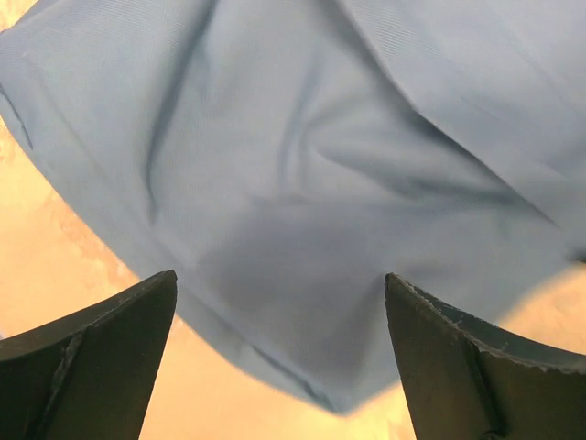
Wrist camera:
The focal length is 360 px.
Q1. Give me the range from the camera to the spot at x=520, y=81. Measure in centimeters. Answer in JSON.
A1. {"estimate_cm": 17.0}

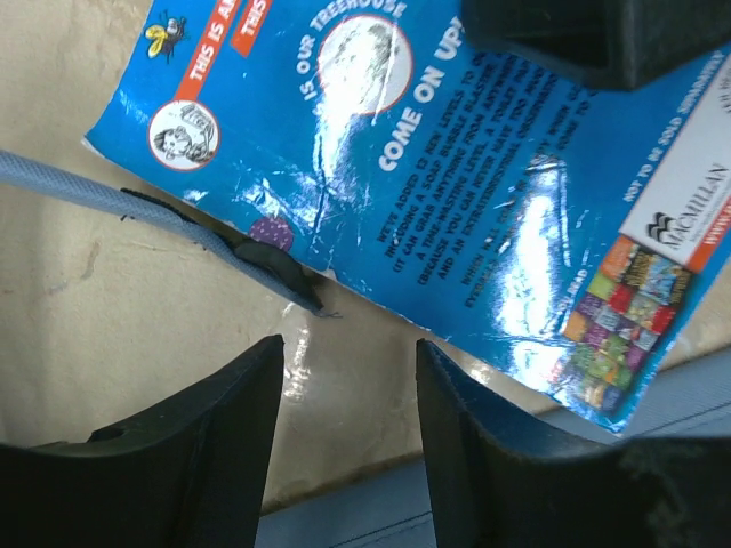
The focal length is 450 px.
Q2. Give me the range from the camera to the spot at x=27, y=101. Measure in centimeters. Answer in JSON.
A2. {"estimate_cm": 17.1}

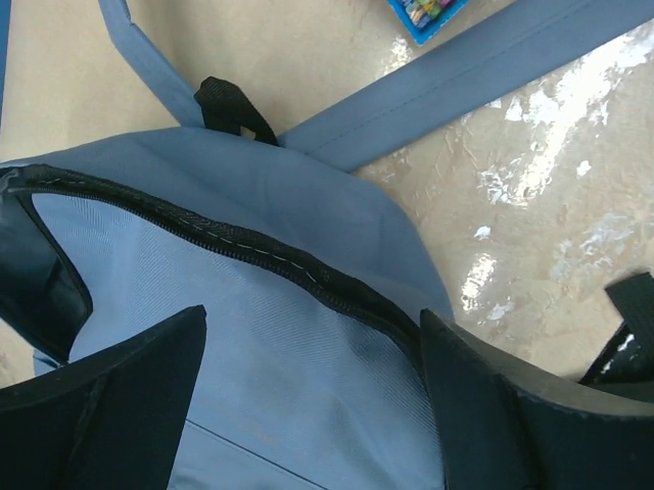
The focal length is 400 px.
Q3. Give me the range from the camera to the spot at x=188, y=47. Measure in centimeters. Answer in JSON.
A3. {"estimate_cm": 28.3}

